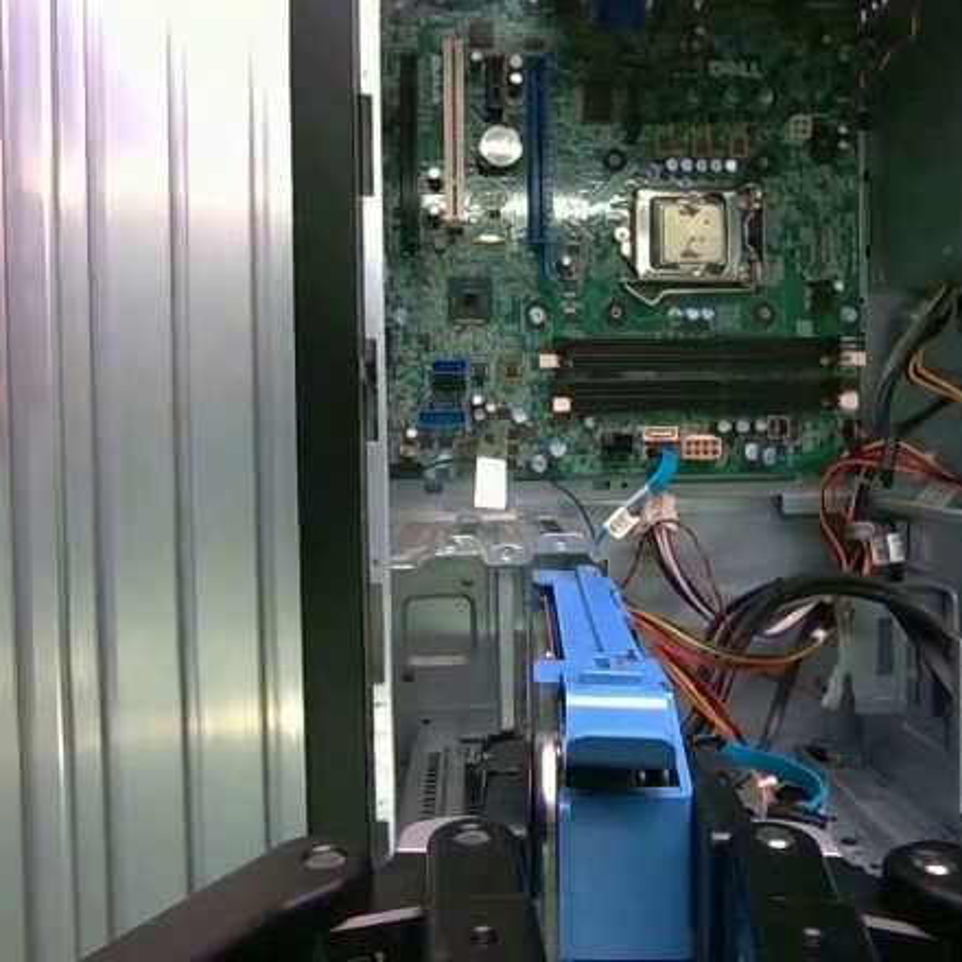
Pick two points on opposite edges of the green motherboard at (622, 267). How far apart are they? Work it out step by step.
Actual span: about 21.8 cm
Endpoints: (620, 31), (625, 473)
Span in pixels = sqrt((625 - 620)^2 + (473 - 31)^2) = 442 px
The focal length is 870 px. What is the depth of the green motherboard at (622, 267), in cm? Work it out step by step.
Distance from the camera = focal length * actual span / span in pixels = 870 * 21.8 / 442 = 42.9 cm
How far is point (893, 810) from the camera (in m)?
0.39
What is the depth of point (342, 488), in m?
0.27
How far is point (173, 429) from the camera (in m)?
0.43
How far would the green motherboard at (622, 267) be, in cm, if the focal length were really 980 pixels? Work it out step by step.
Distance from the camera = focal length * actual span / span in pixels = 980 * 21.8 / 442 = 48.3 cm
